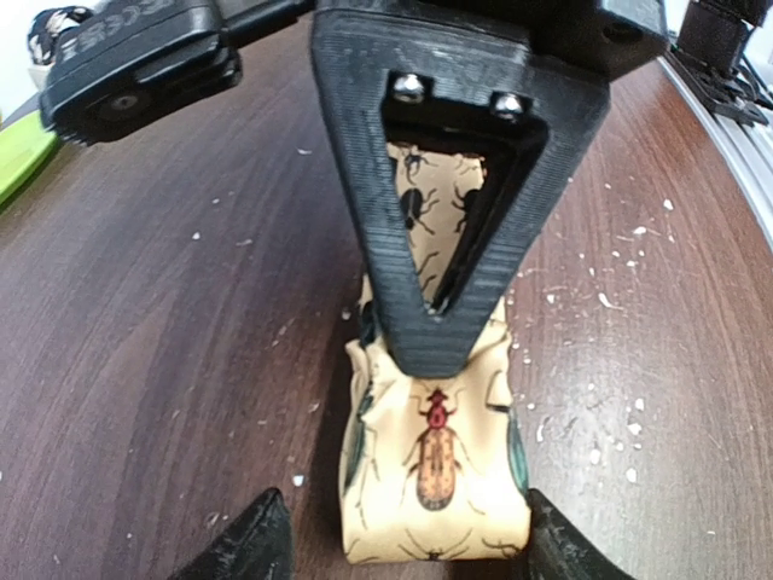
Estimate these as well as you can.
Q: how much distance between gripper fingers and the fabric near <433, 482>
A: Approximately 0.9 inches.
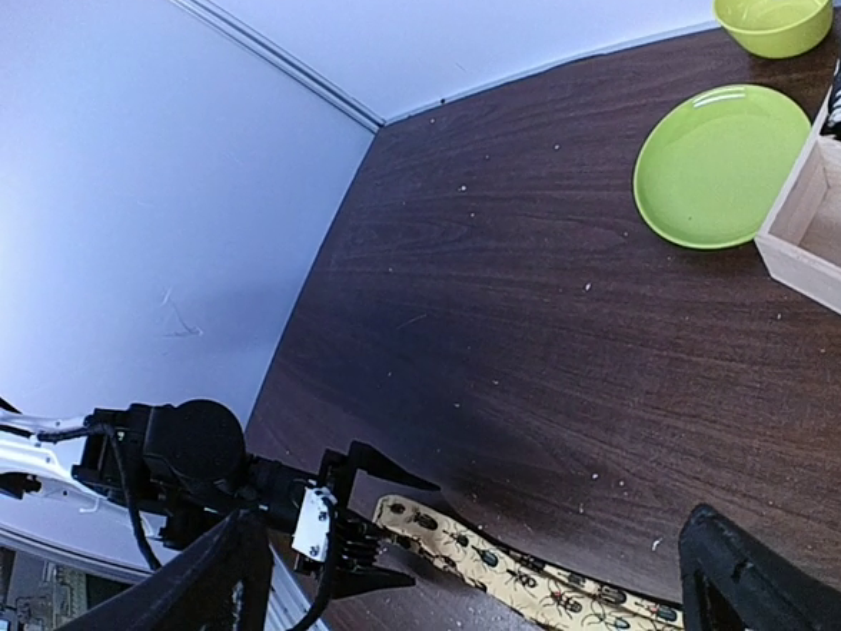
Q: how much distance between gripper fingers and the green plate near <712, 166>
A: Approximately 13.3 inches.
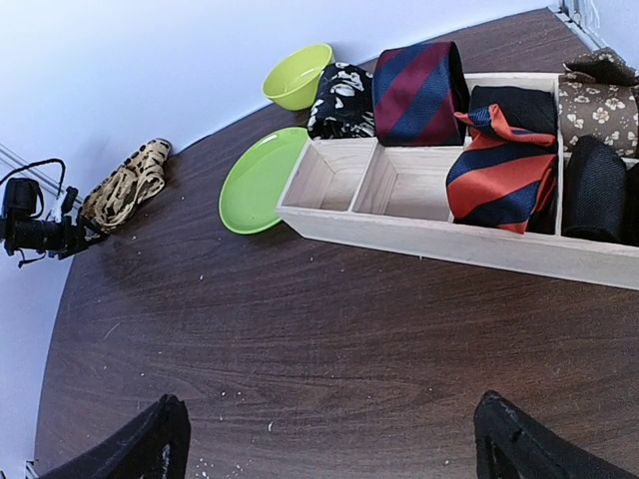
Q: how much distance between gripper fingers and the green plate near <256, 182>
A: Approximately 14.1 inches.
